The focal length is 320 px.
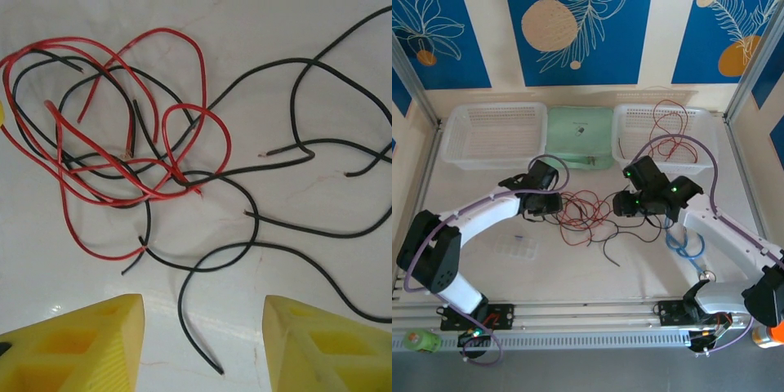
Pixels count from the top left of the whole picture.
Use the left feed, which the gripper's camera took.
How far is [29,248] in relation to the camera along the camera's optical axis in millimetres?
313

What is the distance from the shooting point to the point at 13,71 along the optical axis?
1.041 ft

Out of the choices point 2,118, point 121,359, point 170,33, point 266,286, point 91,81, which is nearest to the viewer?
point 121,359

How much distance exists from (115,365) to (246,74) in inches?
9.15

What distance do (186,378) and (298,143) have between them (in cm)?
21.3

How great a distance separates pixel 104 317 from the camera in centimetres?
7.7

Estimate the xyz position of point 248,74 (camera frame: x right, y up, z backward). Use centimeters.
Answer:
(4.1, 9.5, -25.1)

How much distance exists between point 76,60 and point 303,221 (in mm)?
247

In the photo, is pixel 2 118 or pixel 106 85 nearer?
pixel 2 118

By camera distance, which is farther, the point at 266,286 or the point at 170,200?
the point at 170,200

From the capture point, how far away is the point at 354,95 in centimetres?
23.0

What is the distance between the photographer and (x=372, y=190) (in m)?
0.227

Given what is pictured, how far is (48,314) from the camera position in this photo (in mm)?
307

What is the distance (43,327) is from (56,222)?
0.827 ft

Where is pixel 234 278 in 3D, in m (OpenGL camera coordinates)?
(0.031, -0.066, -0.256)

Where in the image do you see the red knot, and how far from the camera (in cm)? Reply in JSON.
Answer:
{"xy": [128, 174], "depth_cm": 25.5}

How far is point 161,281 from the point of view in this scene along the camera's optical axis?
0.898 feet

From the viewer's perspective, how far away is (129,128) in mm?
279
